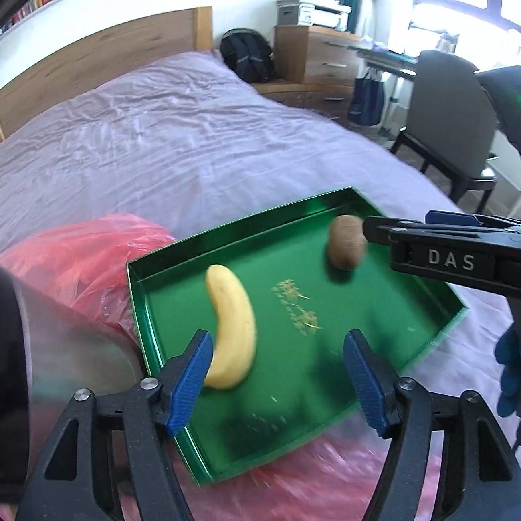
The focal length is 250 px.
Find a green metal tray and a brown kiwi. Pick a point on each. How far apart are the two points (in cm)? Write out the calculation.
Green metal tray: pixel (163, 276), depth ≈ 25.3 cm
Brown kiwi: pixel (345, 247), depth ≈ 25.0 cm
Offset across the image ≈ 20.0 cm
Depth offset = 25.3 − 25.0 = 0.3 cm
Total distance = √(offset across the image² + depth offset²) = √(20.0² + 0.3²) = 20.0 cm
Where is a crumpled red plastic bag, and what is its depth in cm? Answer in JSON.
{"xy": [74, 256], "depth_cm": 22.6}
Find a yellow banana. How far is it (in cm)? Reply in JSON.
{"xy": [232, 325], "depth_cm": 19.6}
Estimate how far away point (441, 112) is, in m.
0.626
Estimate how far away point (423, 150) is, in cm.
78.9
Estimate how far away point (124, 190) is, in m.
0.340
